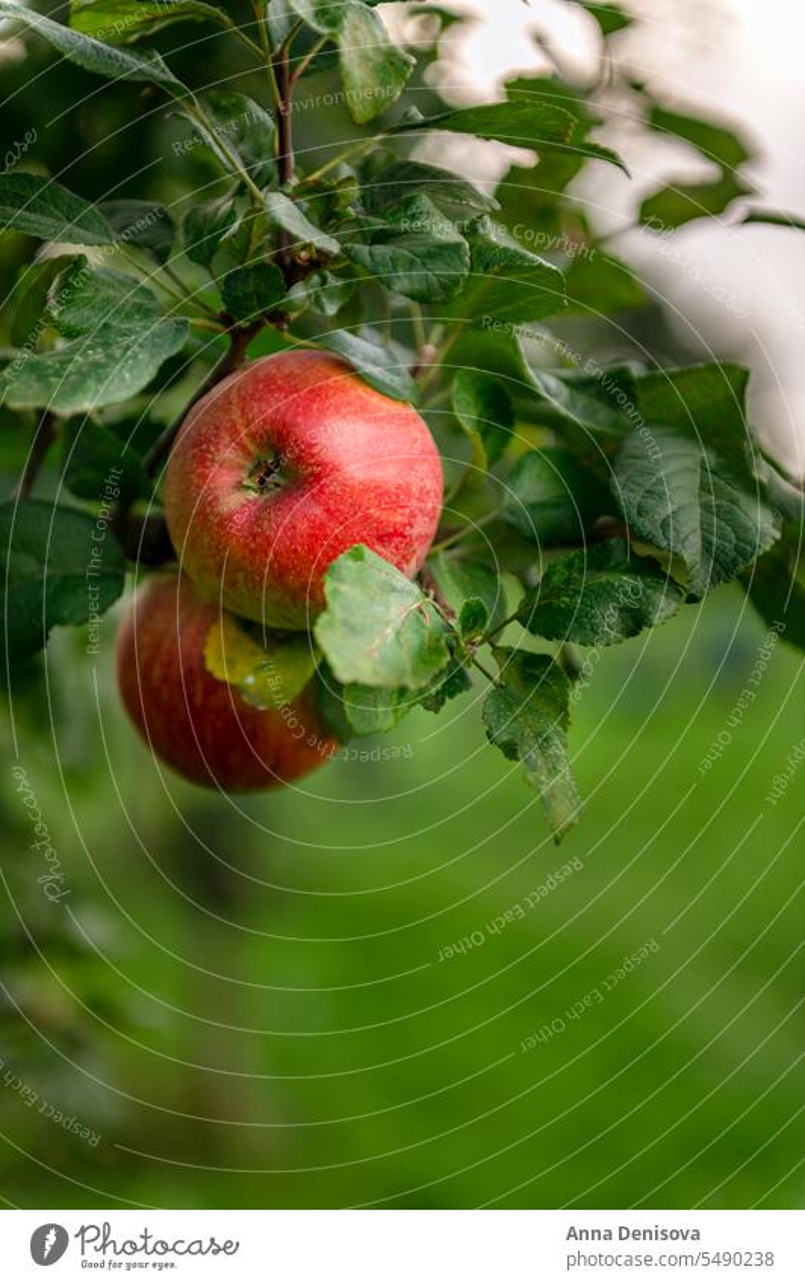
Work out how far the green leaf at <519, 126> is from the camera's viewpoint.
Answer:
approximately 56.8 cm
